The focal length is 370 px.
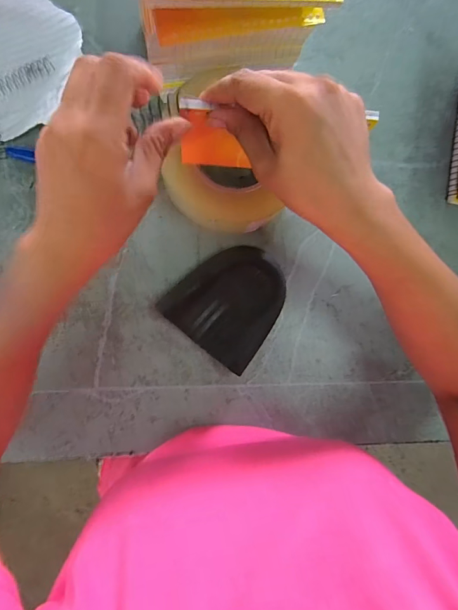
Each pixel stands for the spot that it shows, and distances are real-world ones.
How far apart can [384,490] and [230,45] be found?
0.355 meters

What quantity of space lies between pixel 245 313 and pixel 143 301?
0.324 ft

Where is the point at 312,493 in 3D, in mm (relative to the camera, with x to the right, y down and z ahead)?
(53, 119, 234)

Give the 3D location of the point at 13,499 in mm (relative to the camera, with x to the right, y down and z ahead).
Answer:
(-676, 612, 1160)

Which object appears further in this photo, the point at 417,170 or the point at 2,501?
the point at 2,501

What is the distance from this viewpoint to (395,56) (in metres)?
0.380

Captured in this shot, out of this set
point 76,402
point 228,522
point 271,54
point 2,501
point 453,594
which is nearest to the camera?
point 453,594

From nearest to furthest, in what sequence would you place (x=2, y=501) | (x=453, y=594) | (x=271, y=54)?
1. (x=453, y=594)
2. (x=271, y=54)
3. (x=2, y=501)

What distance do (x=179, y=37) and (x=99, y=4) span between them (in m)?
0.145

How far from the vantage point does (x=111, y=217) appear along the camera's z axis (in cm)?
21.1

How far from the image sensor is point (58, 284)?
0.227 meters

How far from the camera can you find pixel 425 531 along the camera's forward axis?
8.19 inches

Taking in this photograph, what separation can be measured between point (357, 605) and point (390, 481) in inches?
3.51

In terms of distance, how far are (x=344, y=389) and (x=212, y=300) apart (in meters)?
0.164

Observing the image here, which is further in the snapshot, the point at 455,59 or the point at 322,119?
the point at 455,59

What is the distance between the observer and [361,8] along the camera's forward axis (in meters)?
0.375

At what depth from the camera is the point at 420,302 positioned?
0.807ft

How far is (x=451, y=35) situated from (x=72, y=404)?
535 millimetres

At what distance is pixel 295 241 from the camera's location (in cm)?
37.1

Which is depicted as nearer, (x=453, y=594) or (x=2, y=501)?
(x=453, y=594)

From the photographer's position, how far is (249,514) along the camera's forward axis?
0.222 meters

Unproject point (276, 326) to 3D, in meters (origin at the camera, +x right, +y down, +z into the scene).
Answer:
(0.048, 0.022, 0.369)

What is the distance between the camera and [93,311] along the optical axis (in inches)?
13.96
